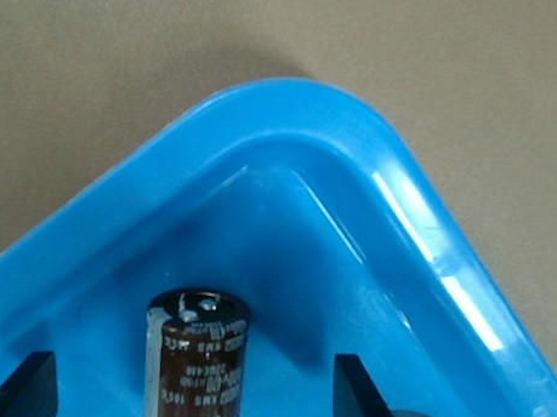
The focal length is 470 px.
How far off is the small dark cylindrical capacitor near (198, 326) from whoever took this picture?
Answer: Approx. 126 mm
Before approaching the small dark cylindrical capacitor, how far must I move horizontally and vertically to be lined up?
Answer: Right by 3 mm and up by 32 mm
